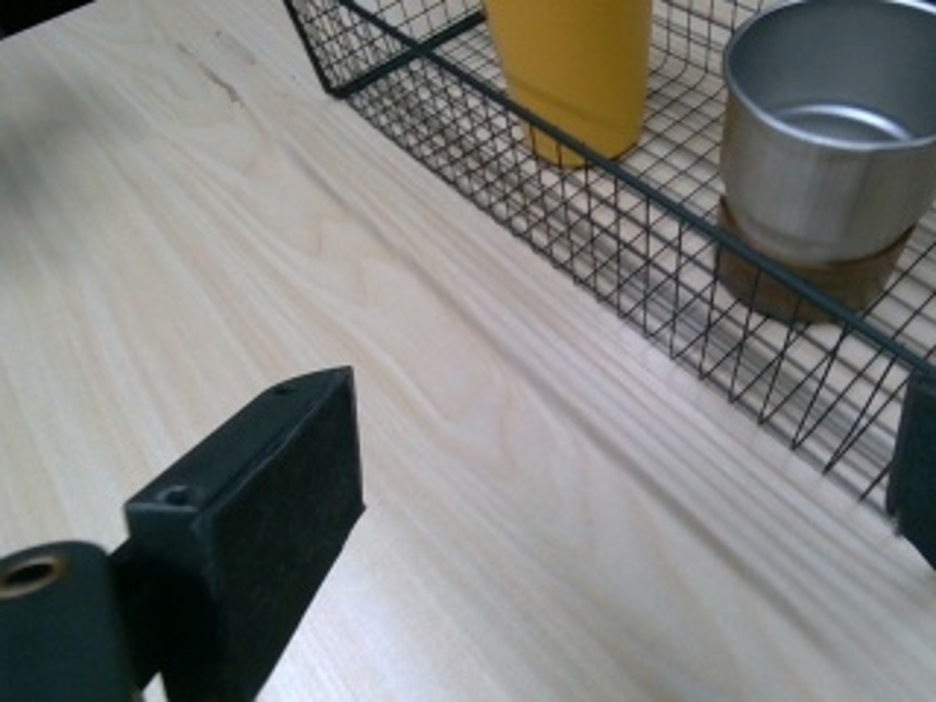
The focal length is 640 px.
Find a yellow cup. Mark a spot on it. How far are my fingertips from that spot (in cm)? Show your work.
Where the fingertips would meet: at (610, 399), depth ≈ 11.2 cm
Yellow cup: at (571, 42), depth ≈ 24.3 cm
Forward = object depth - fingertip depth = 24.3 - 11.2 = 13.1 cm
Right of the fingertips ≈ -0.4 cm
Down from the fingertips ≈ -12.7 cm
Distance = sqrt(forward^2 + right^2 + down^2) = sqrt(13.1^2 + (-0.4)^2 + (-12.7)^2) = 18.2 cm
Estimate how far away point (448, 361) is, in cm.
24.7
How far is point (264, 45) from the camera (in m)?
0.395
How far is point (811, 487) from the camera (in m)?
0.205
